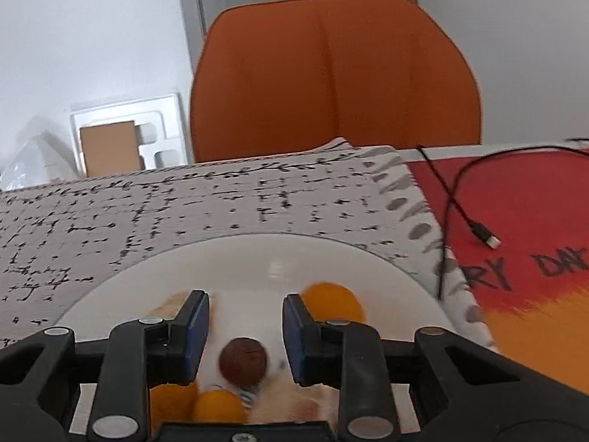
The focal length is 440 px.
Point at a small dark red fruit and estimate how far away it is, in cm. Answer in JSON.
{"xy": [242, 360], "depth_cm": 20.1}
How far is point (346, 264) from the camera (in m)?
0.24
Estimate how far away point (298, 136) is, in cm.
68.4
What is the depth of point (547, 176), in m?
0.36
